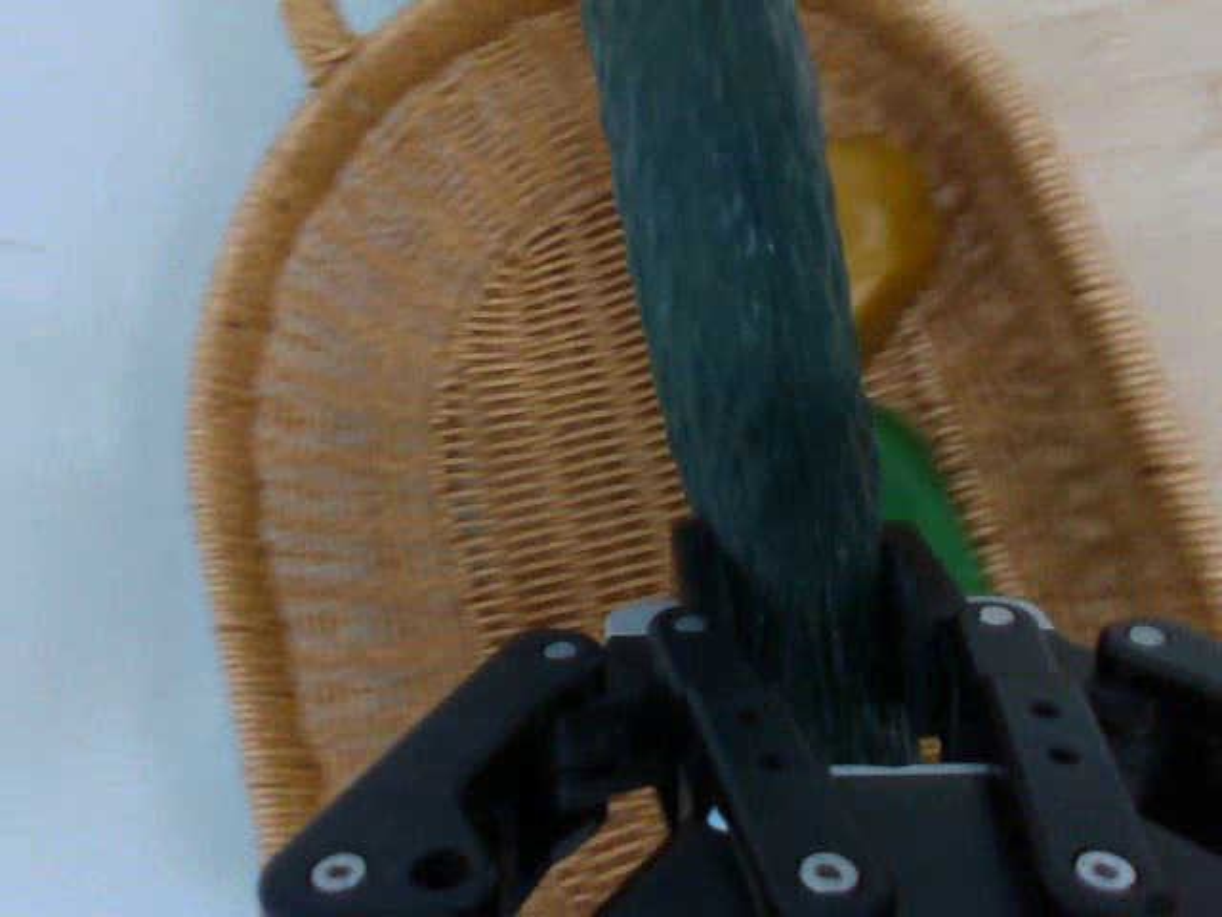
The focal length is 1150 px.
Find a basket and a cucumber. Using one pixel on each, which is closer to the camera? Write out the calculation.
Basket: pixel (434, 476), depth ≈ 37.7 cm
Cucumber: pixel (707, 81), depth ≈ 17.0 cm
Compare the depths: 17.0 < 37.7
Answer: cucumber
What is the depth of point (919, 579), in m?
0.17
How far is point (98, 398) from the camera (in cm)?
42.0
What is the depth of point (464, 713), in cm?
13.2
